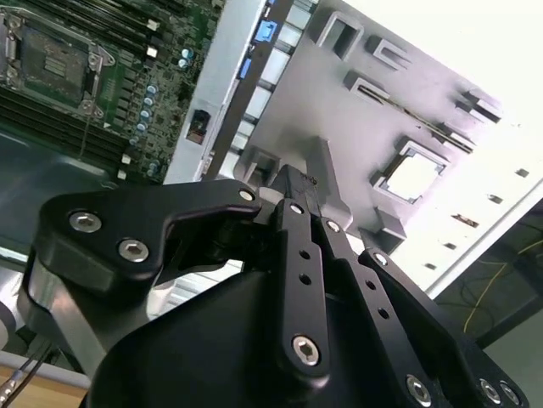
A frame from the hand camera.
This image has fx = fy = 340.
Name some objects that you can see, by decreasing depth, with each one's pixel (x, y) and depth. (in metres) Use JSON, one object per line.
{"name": "green circuit board", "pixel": [109, 84], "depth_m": 0.325}
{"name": "metal server chassis", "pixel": [307, 321], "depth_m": 0.071}

